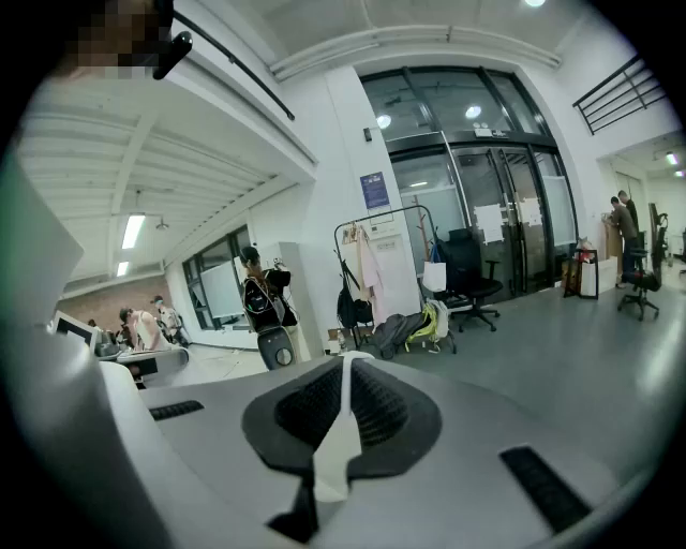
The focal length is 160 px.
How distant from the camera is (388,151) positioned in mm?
2014

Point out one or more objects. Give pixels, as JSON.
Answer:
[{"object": "white strip", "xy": [338, 441]}, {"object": "clothes rack", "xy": [383, 273]}]

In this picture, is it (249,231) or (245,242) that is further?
(245,242)

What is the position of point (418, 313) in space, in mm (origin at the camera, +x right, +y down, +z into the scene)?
(803, 417, 1731)

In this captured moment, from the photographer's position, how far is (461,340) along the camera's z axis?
5.152 feet

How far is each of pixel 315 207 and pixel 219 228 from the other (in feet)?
6.829

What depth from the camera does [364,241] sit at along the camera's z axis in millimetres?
1550

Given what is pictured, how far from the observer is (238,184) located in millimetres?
1962

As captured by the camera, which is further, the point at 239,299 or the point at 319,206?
the point at 239,299

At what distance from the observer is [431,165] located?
2.078 metres

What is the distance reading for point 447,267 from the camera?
4.766 ft

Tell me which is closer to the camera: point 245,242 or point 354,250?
point 354,250

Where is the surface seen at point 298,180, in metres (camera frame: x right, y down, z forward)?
(-0.675, -1.322, 1.990)

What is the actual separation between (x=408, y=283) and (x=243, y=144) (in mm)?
2365

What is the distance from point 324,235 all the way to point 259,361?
247.6cm

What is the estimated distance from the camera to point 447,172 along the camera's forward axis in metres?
2.035

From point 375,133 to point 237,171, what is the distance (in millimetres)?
1915

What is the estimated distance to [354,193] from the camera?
2014 millimetres
